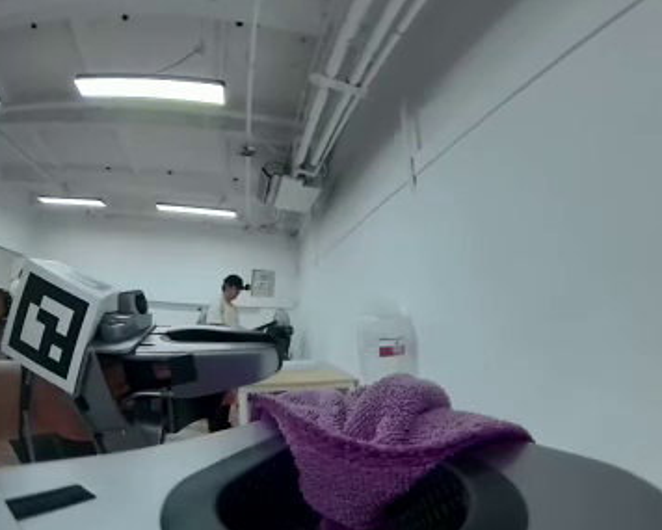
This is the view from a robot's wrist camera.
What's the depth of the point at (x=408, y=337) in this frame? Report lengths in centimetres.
The point at (x=408, y=337) sits about 151.2 centimetres away.

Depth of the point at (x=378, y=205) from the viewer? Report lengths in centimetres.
Looks like 208.3 centimetres.

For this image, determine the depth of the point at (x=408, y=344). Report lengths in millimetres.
1503 millimetres or so.

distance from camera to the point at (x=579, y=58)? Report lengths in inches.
Looks like 24.0 inches.

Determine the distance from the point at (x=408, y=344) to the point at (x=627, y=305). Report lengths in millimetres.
Best guess: 1111 millimetres.

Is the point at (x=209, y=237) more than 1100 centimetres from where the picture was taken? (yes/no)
no

